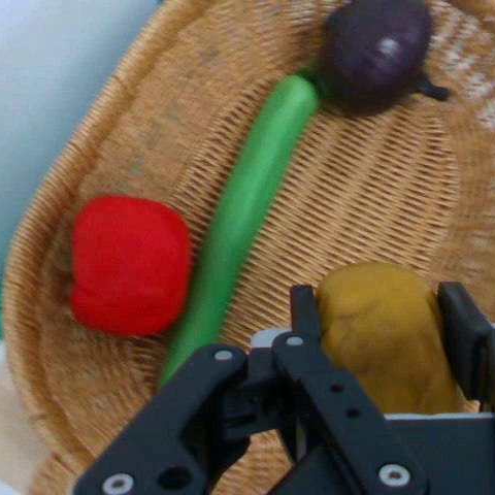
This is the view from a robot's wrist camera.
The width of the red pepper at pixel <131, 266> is six centimetres.
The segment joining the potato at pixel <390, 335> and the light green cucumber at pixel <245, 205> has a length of twenty-two centimetres.
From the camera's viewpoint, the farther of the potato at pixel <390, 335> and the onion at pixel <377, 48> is the onion.
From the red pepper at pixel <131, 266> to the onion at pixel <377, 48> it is nineteen centimetres.
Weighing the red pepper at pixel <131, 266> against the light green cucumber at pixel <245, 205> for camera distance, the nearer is the red pepper.
